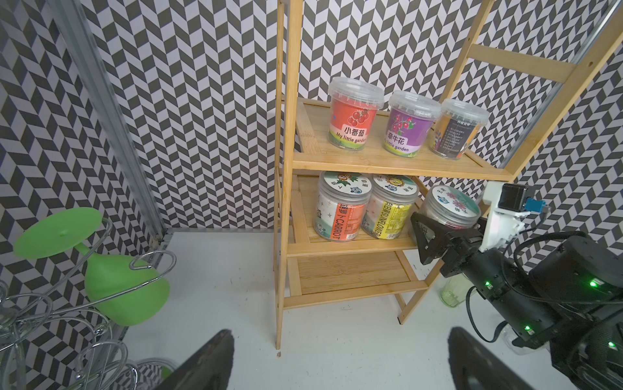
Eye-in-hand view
Is the gripper pointing at the orange carrot jar at (340, 212) tightly enough, meaning within 4 cm? Write 1 for yes and 0 for no.
Answer: 0
How far laterally do the gripper fingers have to travel to be aligned with the seed container at (449, 205) (centimeters)?
Answer: 18.6 cm right
Tell me the gap between the fingertips and the yellow sunflower jar at (389, 209). (Unit: centimeters)
Answer: 27.8 cm
How far forward until the jaws are level with the orange carrot jar at (340, 212) (centimeters)?
Answer: 22.1 cm
